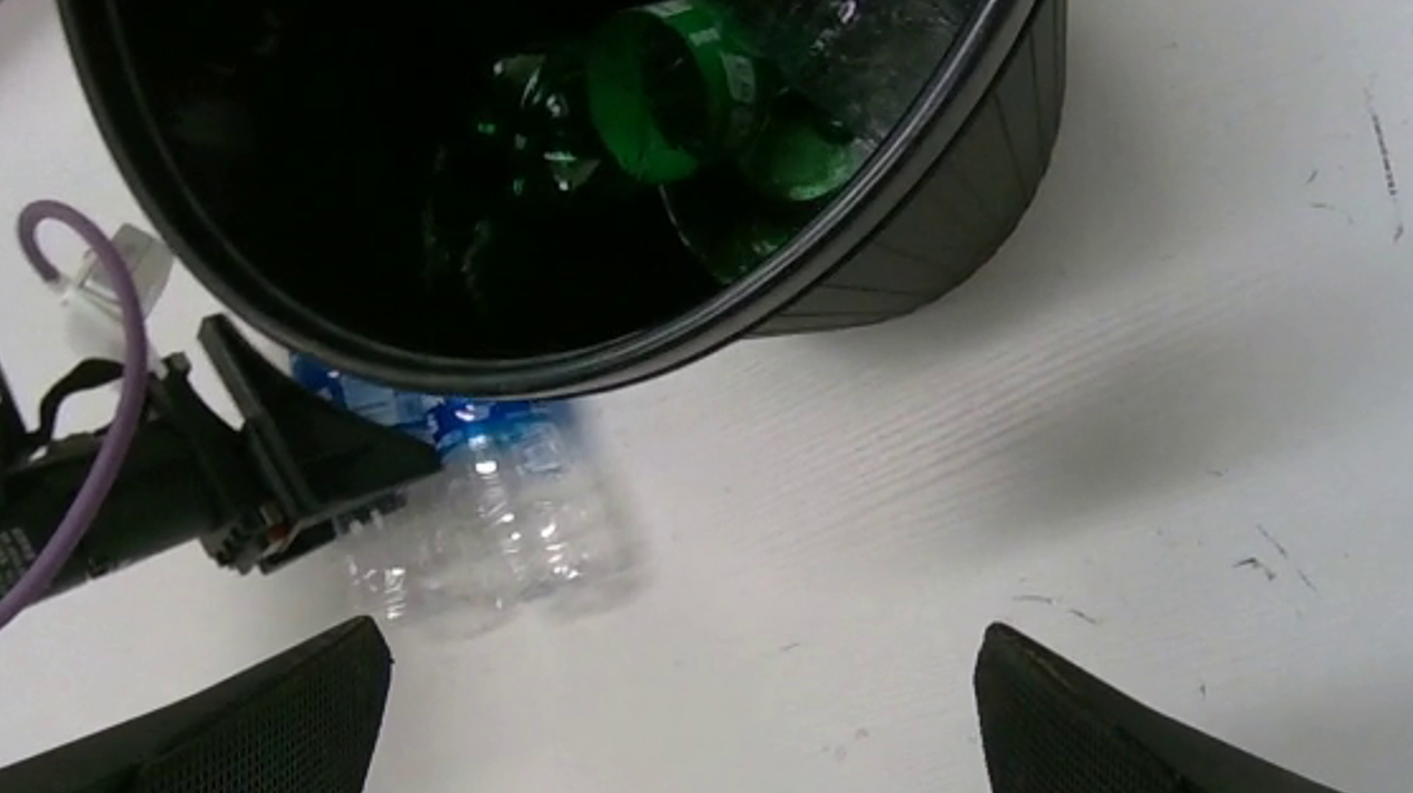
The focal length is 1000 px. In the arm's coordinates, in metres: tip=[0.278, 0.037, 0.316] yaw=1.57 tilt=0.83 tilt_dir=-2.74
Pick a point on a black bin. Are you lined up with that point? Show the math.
Black bin: at (277, 57)
Where the gripper would land if it went straight down: (983, 481)
Offset right in the picture ≈ -0.158 m
Offset up in the picture ≈ 0.126 m
Picture right, in the arm's axes = (cos(yaw), sin(yaw)) = (cos(1.57), sin(1.57)) = (0.001, 1.000)
Picture up, in the arm's axes = (-sin(yaw), cos(yaw)) = (-1.000, 0.001)
Move = offset right × picture right + offset up × picture up = -0.158 × (0.001, 1.000) + 0.126 × (-1.000, 0.001) = (-0.126, -0.158) m
Target = tip + move = (0.278, 0.037) + (-0.126, -0.158) = (0.152, -0.121) m
Distance to move = √((-0.126)² + (-0.158)²) = 0.202 m
Lined up (within 0.02 m)? 0.202 ≥ 0.02, so no
